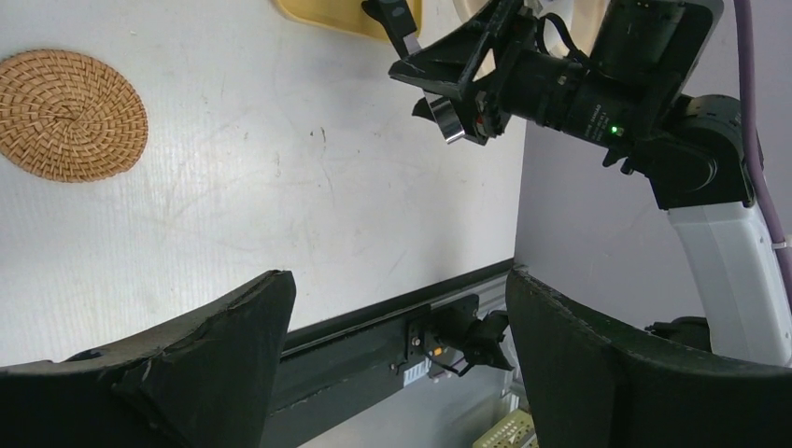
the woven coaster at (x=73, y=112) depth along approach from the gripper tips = 18.0 centimetres
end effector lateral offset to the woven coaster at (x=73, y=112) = left by 24.9 centimetres
